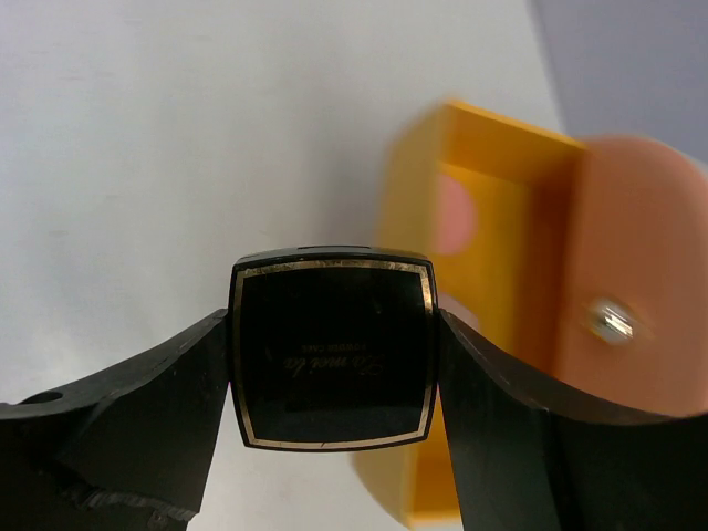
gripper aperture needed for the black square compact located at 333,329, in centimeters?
6.5 centimeters

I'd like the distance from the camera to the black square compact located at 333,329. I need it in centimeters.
13.5 centimeters

